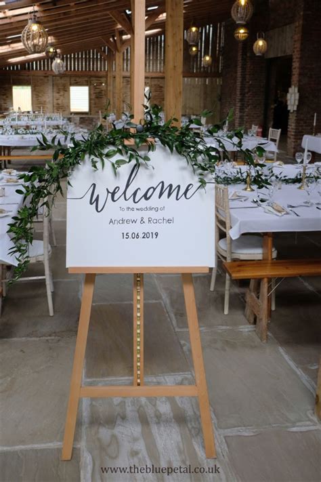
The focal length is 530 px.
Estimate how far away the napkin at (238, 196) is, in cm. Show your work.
Endpoints: (228, 195), (247, 196)
Physical span ~ 15.4 cm
Apparent span = sqrt((247 - 228)**2 + (196 - 195)**2) = 19 px
Depth = focal length * physical span / apparent span = 530 * 15.4 / 19 = 429.6 cm
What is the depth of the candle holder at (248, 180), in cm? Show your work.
Endpoints: (247, 171), (250, 191)
Physical span ~ 18.0 cm
Apparent span = sqrt((250 - 247)**2 + (191 - 171)**2) = 20 px
Depth = focal length * physical span / apparent span = 530 * 18.0 / 20 = 477.0 cm
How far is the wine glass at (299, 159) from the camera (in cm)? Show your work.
Endpoints: (299, 151), (299, 164)
Physical span ~ 13.2 cm
Apparent span = 164 - 151 = 13 px
Depth = focal length * physical span / apparent span = 530 * 13.2 / 13 = 538.2 cm
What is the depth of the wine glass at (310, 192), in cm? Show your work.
Endpoints: (305, 177), (307, 206)
Physical span ~ 25.3 cm
Apparent span = sqrt((307 - 305)**2 + (206 - 177)**2) = 29 px
Depth = focal length * physical span / apparent span = 530 * 25.3 / 29 = 462.4 cm
